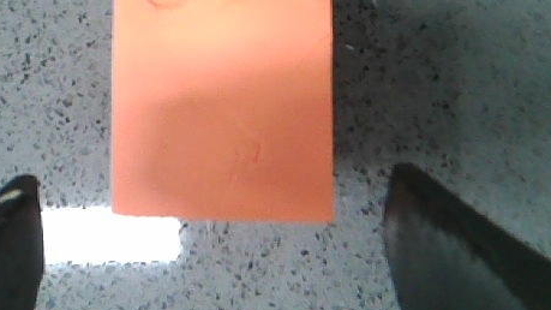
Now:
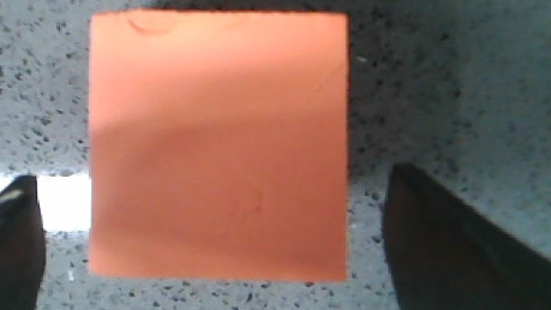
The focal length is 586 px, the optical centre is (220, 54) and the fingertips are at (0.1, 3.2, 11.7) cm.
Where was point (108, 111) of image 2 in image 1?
[128, 75]
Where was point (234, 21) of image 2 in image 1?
out of view
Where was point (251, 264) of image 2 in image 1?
[250, 205]
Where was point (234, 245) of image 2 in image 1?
[235, 189]
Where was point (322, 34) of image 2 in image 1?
[310, 7]
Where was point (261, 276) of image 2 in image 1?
[258, 216]
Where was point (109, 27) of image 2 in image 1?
[129, 2]
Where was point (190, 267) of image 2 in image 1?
[198, 207]
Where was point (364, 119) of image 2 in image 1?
[353, 101]
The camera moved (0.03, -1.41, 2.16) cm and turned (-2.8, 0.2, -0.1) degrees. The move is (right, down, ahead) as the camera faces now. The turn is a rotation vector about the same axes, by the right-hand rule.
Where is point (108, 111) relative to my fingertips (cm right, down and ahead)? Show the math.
Same point in image 1: (128, 75)
Lens distortion: small
Without the rotation = (128, 75) rotated by (2.8, -0.2, 0.1) degrees = (126, 46)
Disparity in y = 46 - 111 = -65 px
Pixels from centre = 46 - 54 = -8 px
Depth = (focal length × move down - pixels from centre × move ahead) / disparity = (586 × (-1.41) - (-8) × 2.16) / (-65) = (-826.26 - (-17.28)) / (-65) = -808.98 / (-65) = 12.4 cm
Right of the camera = (x - centre x) × depth / focal length = (108 - 220) × 12.4 / 586 = -2.4 cm
Down from the camera = (y - centre y) × depth / focal length = (111 - 54) × 12.4 / 586 = 1.2 cm
From the fingertips = (right, down, depth) - fingertips = (-2.4, 1.2, 12.4) - (0.1, 3.2, 11.7) = (-2.5, -2.0, 0.7) cm
Is that point where the fingertips would close? maybe
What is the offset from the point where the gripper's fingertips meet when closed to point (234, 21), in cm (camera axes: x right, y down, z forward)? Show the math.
Same point in image 1: out of view, so can't triangulate
Estimated depth ≈ 11.9 cm
Right of the camera = (x - centre x) × depth / focal length = (234 - 220) × 11.9 / 586 = 0.3 cm
Down from the camera = (y - centre y) × depth / focal length = (21 - 54) × 11.9 / 586 = -0.7 cm
From the fingertips = (right, down, depth) - fingertips = (0.3, -0.7, 11.9) - (0.1, 3.2, 11.7) = (0.2, -3.9, 0.2) cm
Is that point where the fingertips would close? no
